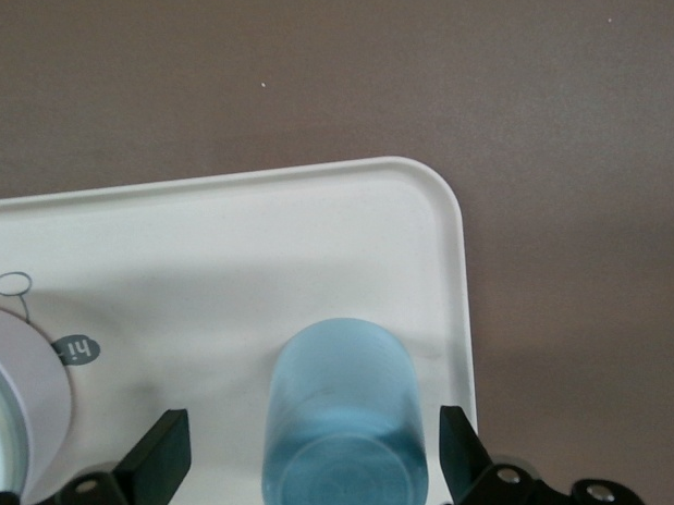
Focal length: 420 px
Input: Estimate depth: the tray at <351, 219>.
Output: approx. 21.1 centimetres
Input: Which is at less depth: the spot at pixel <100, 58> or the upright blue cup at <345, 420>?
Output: the upright blue cup at <345, 420>
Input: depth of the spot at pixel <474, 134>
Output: approx. 20.9 centimetres
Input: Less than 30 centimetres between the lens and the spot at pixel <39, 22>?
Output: yep
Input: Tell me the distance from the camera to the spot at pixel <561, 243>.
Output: approx. 21.5 centimetres
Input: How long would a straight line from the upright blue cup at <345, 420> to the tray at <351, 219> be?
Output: approx. 10.6 centimetres
